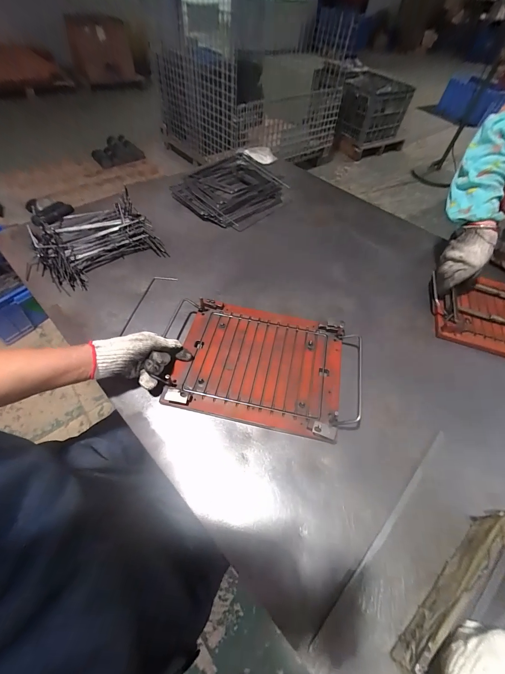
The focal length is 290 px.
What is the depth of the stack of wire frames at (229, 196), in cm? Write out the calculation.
Opposite edges: (170, 191), (287, 185)
Actual span ≈ 37.2 cm
Span in the image = √((287 - 170)² + (191 - 185)²) = 117 px
Distance = focal length · actual span / span in the image = 290 · 37.2 / 117 = 92.2 cm
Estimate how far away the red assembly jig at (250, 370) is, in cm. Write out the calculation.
Opposite edges: (173, 364), (339, 401)
Actual span ≈ 32.0 cm
Span in the image = √((339 - 173)² + (401 - 364)²) = 170 px
Distance = focal length · actual span / span in the image = 290 · 32.0 / 170 = 54.6 cm
